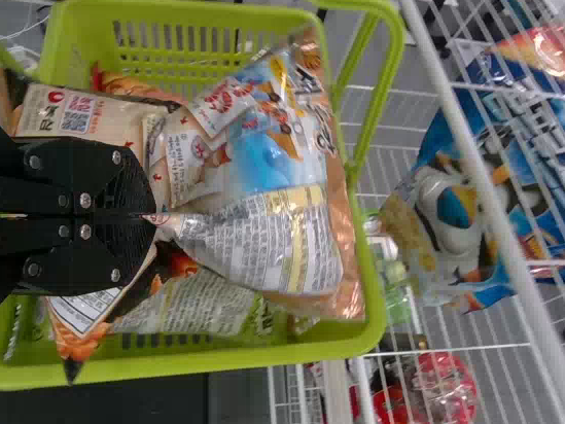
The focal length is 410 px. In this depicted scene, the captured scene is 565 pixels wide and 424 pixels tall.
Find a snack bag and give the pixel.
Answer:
[267, 153]

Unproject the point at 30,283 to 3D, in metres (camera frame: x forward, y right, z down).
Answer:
(0.112, -0.069, 0.020)

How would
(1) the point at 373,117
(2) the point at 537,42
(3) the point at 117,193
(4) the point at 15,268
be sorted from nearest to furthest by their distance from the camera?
(4) the point at 15,268
(3) the point at 117,193
(1) the point at 373,117
(2) the point at 537,42

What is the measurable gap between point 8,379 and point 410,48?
221.6 centimetres

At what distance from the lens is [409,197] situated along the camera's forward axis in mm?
533

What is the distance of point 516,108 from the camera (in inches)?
16.53

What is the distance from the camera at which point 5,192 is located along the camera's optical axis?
0.101 metres

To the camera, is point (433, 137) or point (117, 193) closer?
point (117, 193)

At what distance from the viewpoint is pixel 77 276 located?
12.9 centimetres

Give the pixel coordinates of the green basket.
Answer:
(365, 324)

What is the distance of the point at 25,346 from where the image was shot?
0.268 m

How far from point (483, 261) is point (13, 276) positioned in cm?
44.5

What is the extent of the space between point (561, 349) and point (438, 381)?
36.0 cm

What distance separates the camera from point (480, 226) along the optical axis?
44.4cm

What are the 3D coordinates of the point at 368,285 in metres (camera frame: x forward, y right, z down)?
(0.283, 0.061, 0.052)

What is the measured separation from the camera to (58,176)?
0.122 meters

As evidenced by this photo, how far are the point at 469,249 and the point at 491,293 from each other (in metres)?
0.064

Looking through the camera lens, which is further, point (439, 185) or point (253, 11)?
point (439, 185)

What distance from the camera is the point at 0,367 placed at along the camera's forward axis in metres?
0.239
